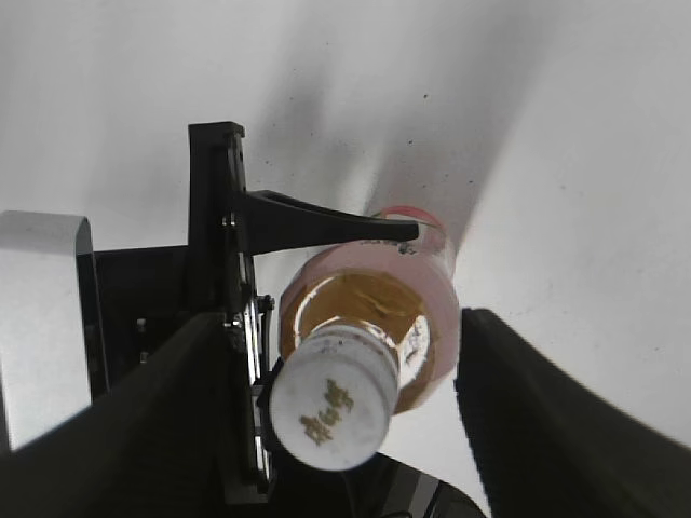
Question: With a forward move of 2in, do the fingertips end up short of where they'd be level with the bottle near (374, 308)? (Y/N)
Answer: N

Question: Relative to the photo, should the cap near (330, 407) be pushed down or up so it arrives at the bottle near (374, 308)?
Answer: up

